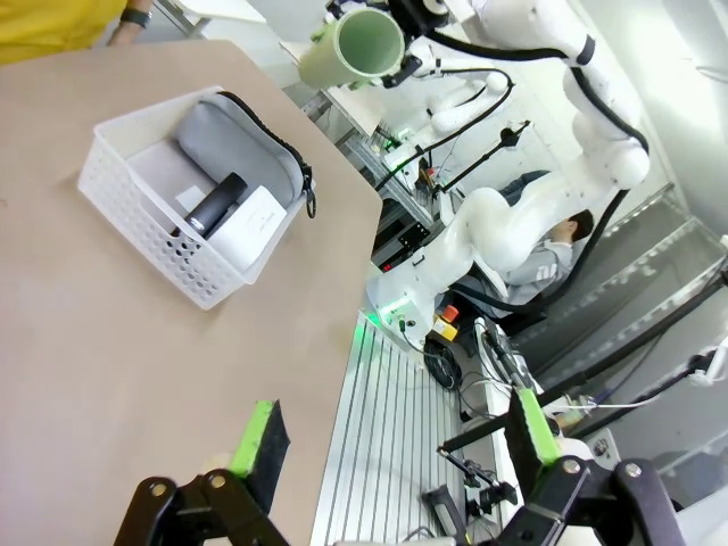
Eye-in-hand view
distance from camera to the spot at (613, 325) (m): 2.49
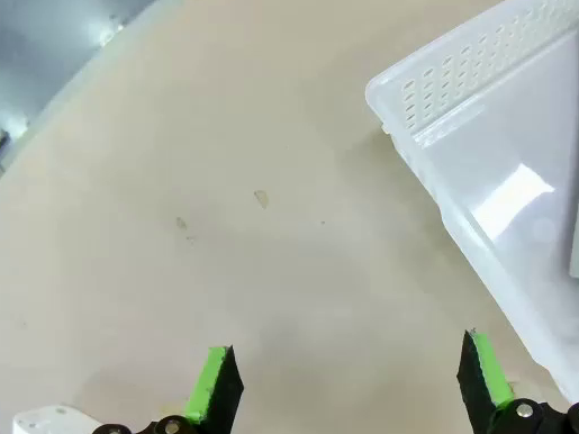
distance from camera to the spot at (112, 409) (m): 0.27
